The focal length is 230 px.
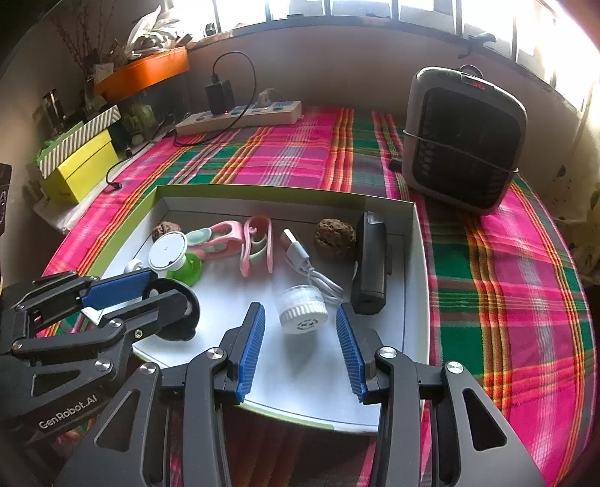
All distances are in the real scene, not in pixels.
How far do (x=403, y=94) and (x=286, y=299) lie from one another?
18.96 inches

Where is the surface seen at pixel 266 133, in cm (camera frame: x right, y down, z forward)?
(-5.2, -19.1, 33.6)

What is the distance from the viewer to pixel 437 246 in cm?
16.9

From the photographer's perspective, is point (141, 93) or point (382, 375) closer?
point (382, 375)

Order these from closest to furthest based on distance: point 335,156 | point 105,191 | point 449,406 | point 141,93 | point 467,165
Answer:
point 449,406 → point 467,165 → point 335,156 → point 105,191 → point 141,93

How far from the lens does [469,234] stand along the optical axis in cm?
17.3

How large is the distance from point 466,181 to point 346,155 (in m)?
0.149

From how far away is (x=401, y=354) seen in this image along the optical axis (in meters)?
0.075

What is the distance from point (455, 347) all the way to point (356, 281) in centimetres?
8.5

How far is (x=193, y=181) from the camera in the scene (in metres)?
0.258

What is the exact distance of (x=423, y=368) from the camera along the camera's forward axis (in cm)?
7.1

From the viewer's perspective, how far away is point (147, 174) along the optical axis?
29.9 cm

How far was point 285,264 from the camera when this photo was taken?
168 millimetres

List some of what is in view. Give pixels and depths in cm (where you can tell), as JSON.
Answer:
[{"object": "shallow box", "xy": [416, 240], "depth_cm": 13.7}, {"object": "small clear bottle", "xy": [303, 308]}]

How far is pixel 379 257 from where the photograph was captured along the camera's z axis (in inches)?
5.27

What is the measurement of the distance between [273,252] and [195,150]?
0.913 ft

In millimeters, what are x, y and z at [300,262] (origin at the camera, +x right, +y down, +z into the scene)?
(1, 7, 152)

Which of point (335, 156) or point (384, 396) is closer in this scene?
point (384, 396)
